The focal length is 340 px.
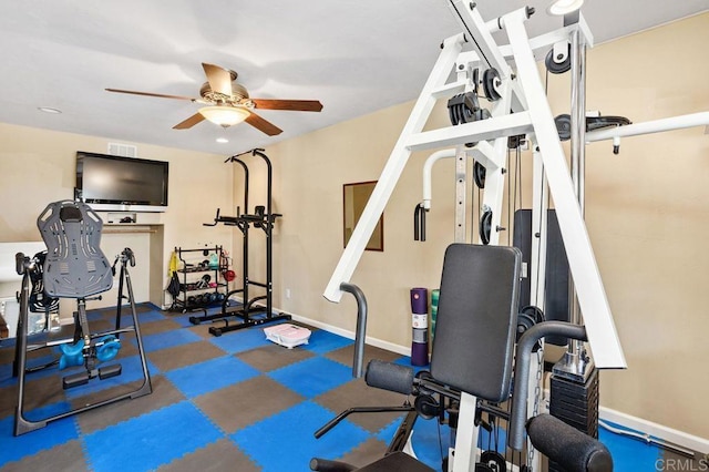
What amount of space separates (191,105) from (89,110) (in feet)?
3.91

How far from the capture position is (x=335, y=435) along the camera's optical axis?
224cm

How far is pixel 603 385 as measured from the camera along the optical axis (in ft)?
8.04

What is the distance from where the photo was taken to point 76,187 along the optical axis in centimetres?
478

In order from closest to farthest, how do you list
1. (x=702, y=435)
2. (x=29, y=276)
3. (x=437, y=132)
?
1. (x=437, y=132)
2. (x=702, y=435)
3. (x=29, y=276)

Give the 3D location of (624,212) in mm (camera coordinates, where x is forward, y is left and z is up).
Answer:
(2359, -1854, 164)

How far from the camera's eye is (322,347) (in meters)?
3.87

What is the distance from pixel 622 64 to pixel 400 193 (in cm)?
202

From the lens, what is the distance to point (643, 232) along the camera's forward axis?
2295 millimetres

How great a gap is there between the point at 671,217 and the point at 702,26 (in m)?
1.17

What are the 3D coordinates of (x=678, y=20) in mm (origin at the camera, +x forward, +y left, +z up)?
(2154, -2034, 1353)

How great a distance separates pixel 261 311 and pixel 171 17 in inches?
159

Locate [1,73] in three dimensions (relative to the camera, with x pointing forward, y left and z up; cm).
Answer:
(290, 298, 137)

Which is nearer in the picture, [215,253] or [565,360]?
[565,360]

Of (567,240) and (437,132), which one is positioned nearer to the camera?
(567,240)

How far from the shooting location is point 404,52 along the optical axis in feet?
8.40

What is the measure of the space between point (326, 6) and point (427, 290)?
250 cm

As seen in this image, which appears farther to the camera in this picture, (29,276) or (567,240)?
(29,276)

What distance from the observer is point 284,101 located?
9.05ft

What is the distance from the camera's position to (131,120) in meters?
4.15

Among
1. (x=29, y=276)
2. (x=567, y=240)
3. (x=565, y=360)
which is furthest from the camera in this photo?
(x=29, y=276)

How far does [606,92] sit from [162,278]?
6097 millimetres

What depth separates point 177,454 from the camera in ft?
6.75
